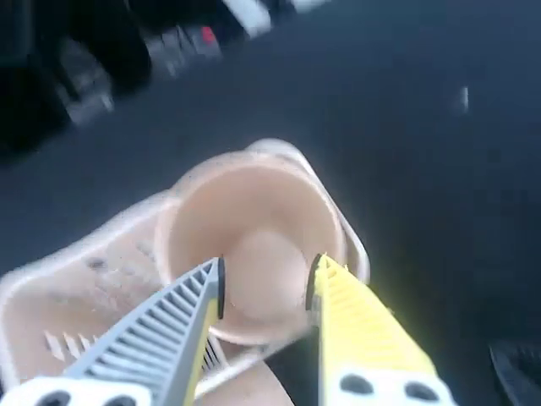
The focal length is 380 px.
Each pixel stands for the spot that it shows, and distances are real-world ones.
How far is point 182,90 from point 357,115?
7.28 inches

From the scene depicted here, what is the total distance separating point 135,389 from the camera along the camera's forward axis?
0.072m

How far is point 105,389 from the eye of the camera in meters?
0.070

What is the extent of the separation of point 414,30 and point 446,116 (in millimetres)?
109

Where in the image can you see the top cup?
(253, 228)

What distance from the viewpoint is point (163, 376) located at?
0.077 metres

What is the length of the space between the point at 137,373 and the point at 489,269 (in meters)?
0.326

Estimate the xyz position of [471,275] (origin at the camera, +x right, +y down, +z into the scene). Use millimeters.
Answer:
(174, 64, 320)

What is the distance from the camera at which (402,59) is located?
0.403 metres

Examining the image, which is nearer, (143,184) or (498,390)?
(498,390)

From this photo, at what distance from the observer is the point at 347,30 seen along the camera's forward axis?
1.386 feet

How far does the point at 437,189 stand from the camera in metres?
0.349

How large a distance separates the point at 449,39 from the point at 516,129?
120 mm

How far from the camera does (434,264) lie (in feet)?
1.067

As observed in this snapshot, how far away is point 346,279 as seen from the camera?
0.114m

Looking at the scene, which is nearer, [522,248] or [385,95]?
[522,248]

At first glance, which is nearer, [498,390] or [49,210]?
[498,390]

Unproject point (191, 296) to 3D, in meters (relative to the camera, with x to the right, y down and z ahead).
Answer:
(-0.019, 0.027, 0.105)
